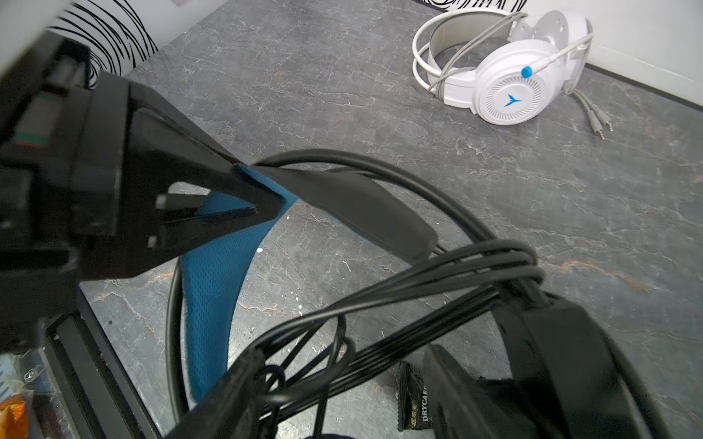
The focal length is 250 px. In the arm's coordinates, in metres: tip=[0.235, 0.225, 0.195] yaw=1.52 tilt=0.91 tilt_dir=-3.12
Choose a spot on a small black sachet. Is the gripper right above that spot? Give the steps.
Small black sachet: pixel (413, 402)
Going straight down, the gripper lands at: (356, 347)
Gap right in the image ≈ 0.052 m
Gap up in the image ≈ -0.043 m
Image right, in the arm's axes = (cos(yaw), sin(yaw)) = (cos(1.52), sin(1.52)) = (0.051, 0.999)
Image up, in the arm's axes = (-sin(yaw), cos(yaw)) = (-0.999, 0.051)
Move = gap right × image right + gap up × image up = 0.052 × (0.051, 0.999) + (-0.043) × (-0.999, 0.051) = (0.046, 0.050) m
Target = tip + move = (0.235, 0.225) + (0.046, 0.050) = (0.281, 0.275) m
Length of the move = √(0.046² + 0.050²) = 0.068 m
Lined up (within 0.02 m)? 0.068 ≥ 0.02, so no
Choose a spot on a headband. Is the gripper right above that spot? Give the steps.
Headband: pixel (505, 76)
Going straight down, the gripper lands at: (356, 347)
Gap right in the image ≈ 0.183 m
Gap up in the image ≈ 0.264 m
Image right, in the arm's axes = (cos(yaw), sin(yaw)) = (cos(1.52), sin(1.52)) = (0.051, 0.999)
Image up, in the arm's axes = (-sin(yaw), cos(yaw)) = (-0.999, 0.051)
Move = gap right × image right + gap up × image up = 0.183 × (0.051, 0.999) + 0.264 × (-0.999, 0.051) = (-0.254, 0.196) m
Target = tip + move = (0.235, 0.225) + (-0.254, 0.196) = (-0.019, 0.421) m
Length of the move = √((-0.254)² + 0.196²) = 0.321 m
Lined up (within 0.02 m)? 0.321 ≥ 0.02, so no
